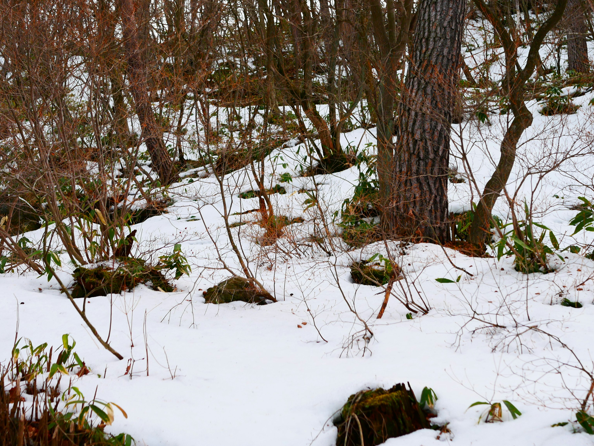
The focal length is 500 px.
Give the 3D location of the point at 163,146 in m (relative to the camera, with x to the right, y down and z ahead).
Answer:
(-2.34, -1.34, 8.66)

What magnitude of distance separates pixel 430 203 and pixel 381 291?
146 centimetres

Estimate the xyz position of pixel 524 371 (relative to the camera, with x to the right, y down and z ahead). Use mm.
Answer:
(1194, 780, 2645)

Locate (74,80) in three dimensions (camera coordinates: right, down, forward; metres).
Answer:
(-2.49, -1.60, 5.48)

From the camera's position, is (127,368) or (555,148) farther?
(555,148)

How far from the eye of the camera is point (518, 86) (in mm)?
4842

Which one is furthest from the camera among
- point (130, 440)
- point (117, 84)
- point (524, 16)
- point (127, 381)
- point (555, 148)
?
point (524, 16)

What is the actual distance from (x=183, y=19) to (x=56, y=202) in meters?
5.05

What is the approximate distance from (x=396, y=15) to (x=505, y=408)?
7908 mm

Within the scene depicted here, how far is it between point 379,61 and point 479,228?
3.05 metres

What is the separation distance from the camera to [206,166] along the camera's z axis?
27.8ft

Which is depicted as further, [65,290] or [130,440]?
[65,290]

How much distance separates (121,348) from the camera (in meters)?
3.32

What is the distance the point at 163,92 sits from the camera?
22.6 ft

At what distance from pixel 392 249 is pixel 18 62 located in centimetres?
386

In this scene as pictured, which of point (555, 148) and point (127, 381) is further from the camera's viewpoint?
point (555, 148)

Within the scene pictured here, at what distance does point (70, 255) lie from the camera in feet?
15.9

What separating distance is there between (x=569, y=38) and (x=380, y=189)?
8.41 meters

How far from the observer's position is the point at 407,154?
5.40 meters

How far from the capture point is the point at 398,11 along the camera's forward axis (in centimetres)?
846

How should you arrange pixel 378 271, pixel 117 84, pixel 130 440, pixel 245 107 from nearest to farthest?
pixel 130 440 → pixel 378 271 → pixel 117 84 → pixel 245 107

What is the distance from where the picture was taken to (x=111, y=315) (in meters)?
3.13

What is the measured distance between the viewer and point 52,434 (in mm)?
2235
